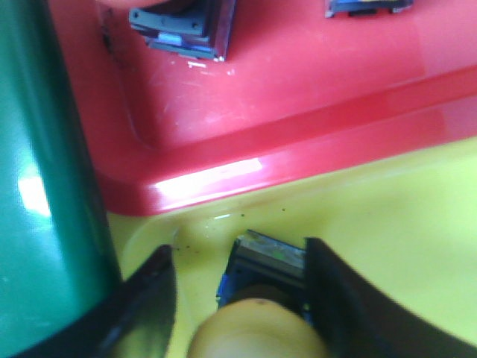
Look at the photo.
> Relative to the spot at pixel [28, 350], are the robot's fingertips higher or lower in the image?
higher
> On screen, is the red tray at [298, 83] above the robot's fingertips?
yes
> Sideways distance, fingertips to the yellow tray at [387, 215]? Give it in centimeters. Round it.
6 centimeters to the right
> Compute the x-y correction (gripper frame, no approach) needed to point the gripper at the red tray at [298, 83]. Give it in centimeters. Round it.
2 centimeters to the right, then 5 centimeters up
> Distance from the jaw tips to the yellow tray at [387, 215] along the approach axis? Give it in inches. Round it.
approx. 2 inches
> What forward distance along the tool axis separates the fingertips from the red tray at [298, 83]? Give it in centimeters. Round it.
approx. 7 centimeters
